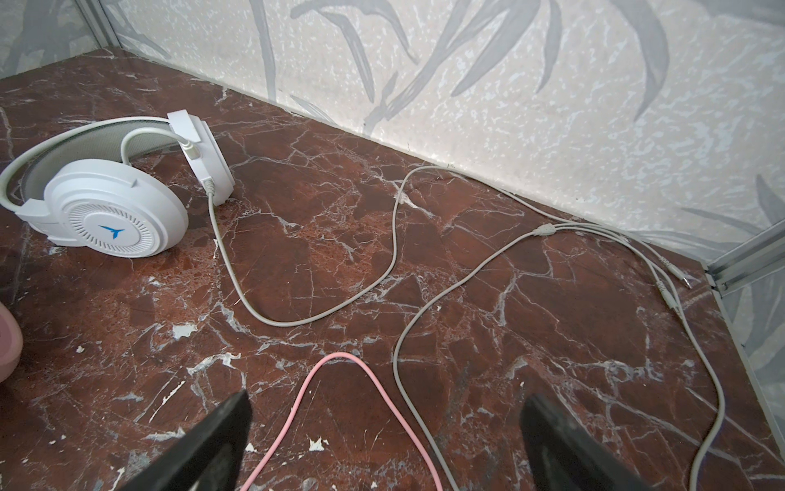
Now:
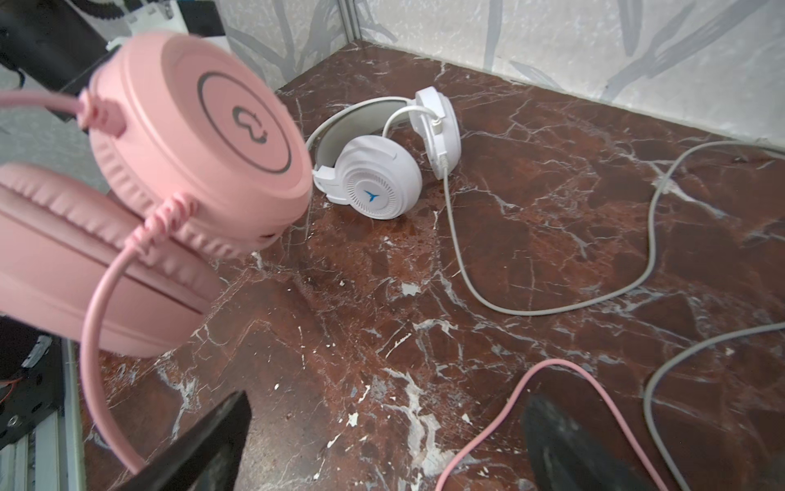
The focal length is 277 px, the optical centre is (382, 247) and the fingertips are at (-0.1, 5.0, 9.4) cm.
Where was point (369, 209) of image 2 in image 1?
[117, 247]
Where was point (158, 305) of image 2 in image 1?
out of view
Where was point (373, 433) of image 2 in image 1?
out of view
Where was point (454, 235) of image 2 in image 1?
[227, 262]
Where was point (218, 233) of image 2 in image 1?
out of view
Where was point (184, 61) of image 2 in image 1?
out of view
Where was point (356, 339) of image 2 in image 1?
[103, 416]
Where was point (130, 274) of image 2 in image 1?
out of view
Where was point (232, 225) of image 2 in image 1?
out of view
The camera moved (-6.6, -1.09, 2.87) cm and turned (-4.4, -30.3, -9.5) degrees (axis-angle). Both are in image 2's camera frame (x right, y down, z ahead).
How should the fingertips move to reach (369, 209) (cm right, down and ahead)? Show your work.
Same point in image 1: (117, 247)
Lens distortion: small
Corrected for the turn = (117, 247) rotated by (4.4, 30.3, 9.5) degrees = (319, 206)
Parallax in x = 319 - 369 = -50 px
Pixels from centre = 319 - 382 = -63 px
Depth = (focal length × move right - pixels from centre × move ahead) / parallax = (277 × (-6.6) - (-63) × 2.87) / (-50) = (-1828.2 - (-180.81)) / (-50) = -1647.39 / (-50) = 32.9 cm
Right of the camera ≈ -1.5 cm
Down from the camera ≈ -4.2 cm
Offset = (right, down, depth) - fingertips = (-1.5, -4.2, 32.9) - (-0.1, 5.0, 9.4) = (-1.4, -9.2, 23.5) cm
Between the fingers? no
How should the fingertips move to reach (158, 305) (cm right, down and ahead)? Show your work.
Same point in image 1: out of view, so can't triangulate
Depth ≈ 11.8 cm
Right of the camera ≈ -9.6 cm
Down from the camera ≈ 2.3 cm
Offset = (right, down, depth) - fingertips = (-9.6, 2.3, 11.8) - (-0.1, 5.0, 9.4) = (-9.5, -2.7, 2.4) cm
Between the fingers? no
